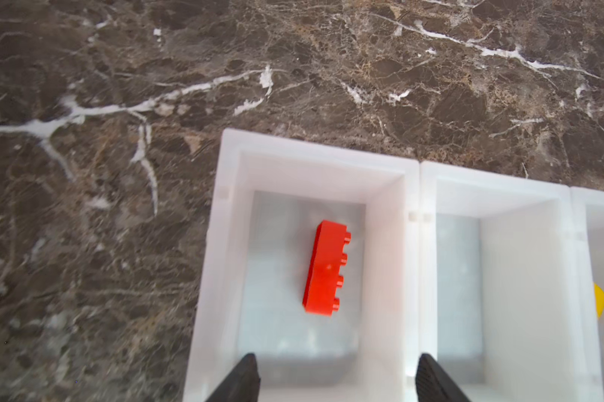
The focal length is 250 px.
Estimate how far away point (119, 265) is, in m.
0.188
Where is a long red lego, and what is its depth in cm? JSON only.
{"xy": [325, 268], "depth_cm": 18.5}
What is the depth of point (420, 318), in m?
0.147
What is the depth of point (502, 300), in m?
0.220
